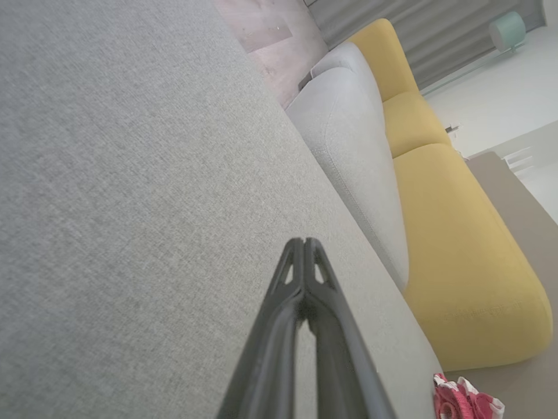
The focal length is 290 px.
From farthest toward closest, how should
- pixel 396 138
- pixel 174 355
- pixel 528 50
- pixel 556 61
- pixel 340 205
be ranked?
pixel 528 50, pixel 556 61, pixel 396 138, pixel 340 205, pixel 174 355

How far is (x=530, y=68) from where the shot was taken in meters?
2.182

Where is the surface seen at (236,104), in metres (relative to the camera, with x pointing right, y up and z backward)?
(-0.040, 0.101, -0.282)

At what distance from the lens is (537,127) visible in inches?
62.18

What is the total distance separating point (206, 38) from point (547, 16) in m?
4.112

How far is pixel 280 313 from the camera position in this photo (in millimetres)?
69

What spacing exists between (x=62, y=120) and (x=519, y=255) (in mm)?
1106

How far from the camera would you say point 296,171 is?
1.091 feet

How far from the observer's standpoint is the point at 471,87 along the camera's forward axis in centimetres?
257.3

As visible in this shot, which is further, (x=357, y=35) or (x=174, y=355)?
(x=357, y=35)

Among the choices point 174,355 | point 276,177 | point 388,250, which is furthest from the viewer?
point 388,250

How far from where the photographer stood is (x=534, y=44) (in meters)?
2.516

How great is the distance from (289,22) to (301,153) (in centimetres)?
229.0

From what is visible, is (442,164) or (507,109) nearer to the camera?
(442,164)

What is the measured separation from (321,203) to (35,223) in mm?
278

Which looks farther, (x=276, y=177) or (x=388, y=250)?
(x=388, y=250)

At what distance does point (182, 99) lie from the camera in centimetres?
21.8

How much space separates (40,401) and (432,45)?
4030 millimetres

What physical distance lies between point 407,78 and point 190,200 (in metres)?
2.942

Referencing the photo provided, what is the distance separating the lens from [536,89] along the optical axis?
6.236 ft

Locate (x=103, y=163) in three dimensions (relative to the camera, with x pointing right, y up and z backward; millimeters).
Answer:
(-90, 23, -152)

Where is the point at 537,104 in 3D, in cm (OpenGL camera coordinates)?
(174.6, 71.8, -175.9)

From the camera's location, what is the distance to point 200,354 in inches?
6.06
